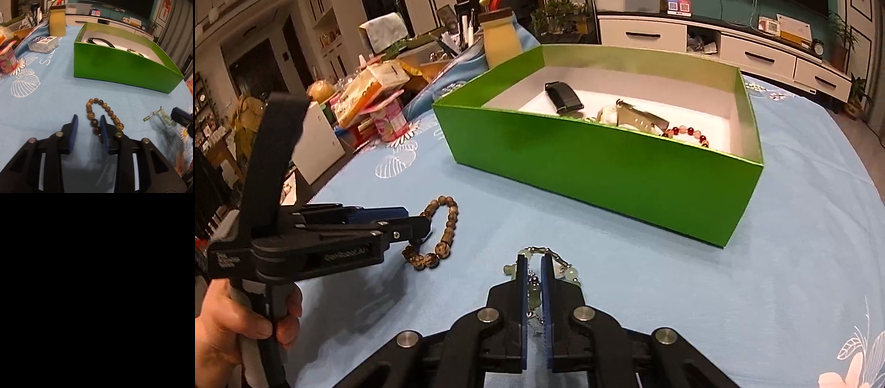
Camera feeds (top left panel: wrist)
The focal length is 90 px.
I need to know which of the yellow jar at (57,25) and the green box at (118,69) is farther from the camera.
the yellow jar
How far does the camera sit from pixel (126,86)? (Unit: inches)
7.3 in
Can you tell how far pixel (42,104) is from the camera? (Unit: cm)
12.7 cm
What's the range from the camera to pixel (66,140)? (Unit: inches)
2.9 in
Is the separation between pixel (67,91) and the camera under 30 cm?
yep
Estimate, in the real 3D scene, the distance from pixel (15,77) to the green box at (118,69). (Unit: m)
0.223 m
